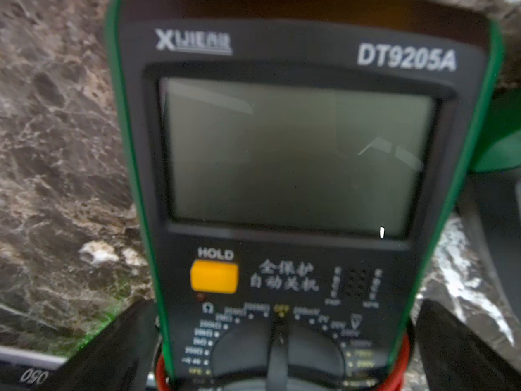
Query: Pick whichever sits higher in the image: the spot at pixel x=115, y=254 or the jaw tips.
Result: The spot at pixel x=115, y=254
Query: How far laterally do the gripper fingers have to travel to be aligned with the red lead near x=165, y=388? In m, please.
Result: Left 0.041 metres
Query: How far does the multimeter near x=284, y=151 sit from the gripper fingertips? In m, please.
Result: 0.061 metres
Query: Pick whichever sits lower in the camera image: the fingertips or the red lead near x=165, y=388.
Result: The red lead near x=165, y=388
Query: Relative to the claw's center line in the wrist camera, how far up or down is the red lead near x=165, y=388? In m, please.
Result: Down 0.021 metres
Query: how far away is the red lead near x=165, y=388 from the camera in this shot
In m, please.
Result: 0.095 metres
